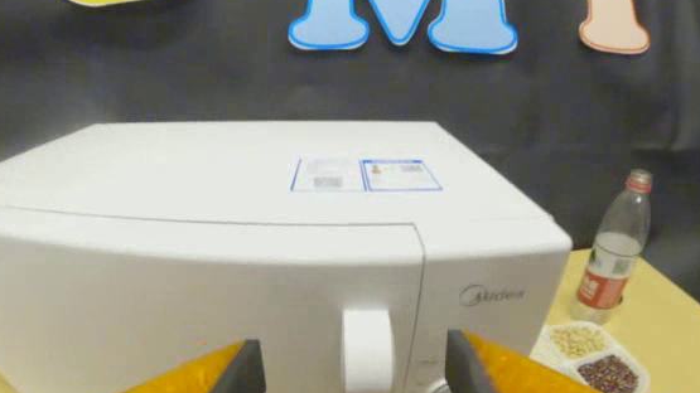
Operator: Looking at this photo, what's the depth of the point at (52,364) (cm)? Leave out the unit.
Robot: 20.8
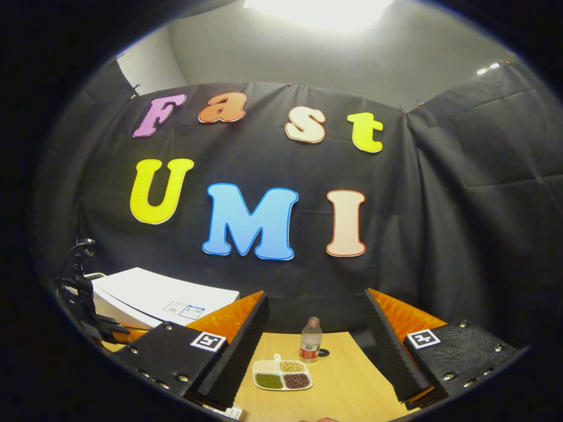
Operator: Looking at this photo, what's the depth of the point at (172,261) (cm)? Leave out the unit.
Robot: 62.9
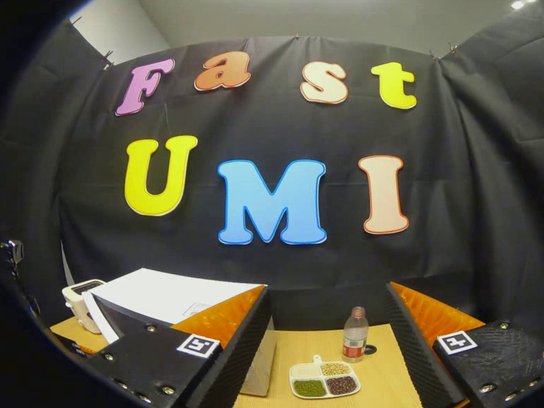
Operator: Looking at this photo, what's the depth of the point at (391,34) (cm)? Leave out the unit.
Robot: 68.3
